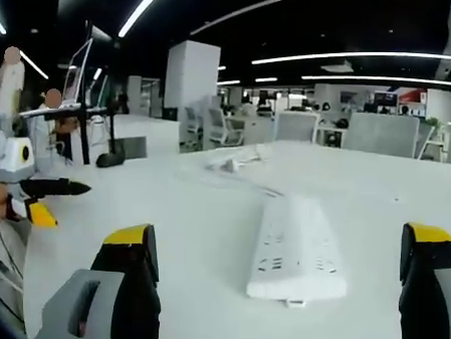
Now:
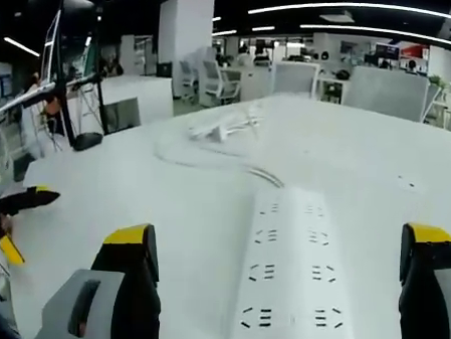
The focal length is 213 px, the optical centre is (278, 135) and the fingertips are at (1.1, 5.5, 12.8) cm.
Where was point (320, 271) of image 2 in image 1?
[322, 262]
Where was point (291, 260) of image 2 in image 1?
[296, 251]
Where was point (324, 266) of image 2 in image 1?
[326, 259]
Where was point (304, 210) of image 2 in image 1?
[308, 217]
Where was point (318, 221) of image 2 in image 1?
[321, 227]
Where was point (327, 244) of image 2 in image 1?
[328, 245]
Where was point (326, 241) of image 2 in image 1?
[327, 243]
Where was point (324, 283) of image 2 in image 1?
[326, 272]
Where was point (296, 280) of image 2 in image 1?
[301, 266]
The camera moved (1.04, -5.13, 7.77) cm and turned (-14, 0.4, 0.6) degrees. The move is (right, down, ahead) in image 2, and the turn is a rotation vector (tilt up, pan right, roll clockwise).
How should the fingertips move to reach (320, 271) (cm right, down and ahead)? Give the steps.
Match in image 1: (322, 262)
Lens distortion: too large to triangulate
Depth ≈ 14.8 cm
Right of the camera ≈ 3.5 cm
Down from the camera ≈ 11.3 cm
Offset = (right, down, depth) - fingertips = (3.5, 11.3, 14.8) - (1.1, 5.5, 12.8) = (2.4, 5.8, 2.0) cm
Would the fingertips close on that exact spot? no
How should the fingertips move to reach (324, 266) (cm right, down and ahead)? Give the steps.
Match in image 1: (326, 259)
Lens distortion: too large to triangulate
Depth ≈ 15.3 cm
Right of the camera ≈ 3.9 cm
Down from the camera ≈ 11.1 cm
Offset = (right, down, depth) - fingertips = (3.9, 11.1, 15.3) - (1.1, 5.5, 12.8) = (2.8, 5.6, 2.5) cm
Would the fingertips close on that exact spot? no
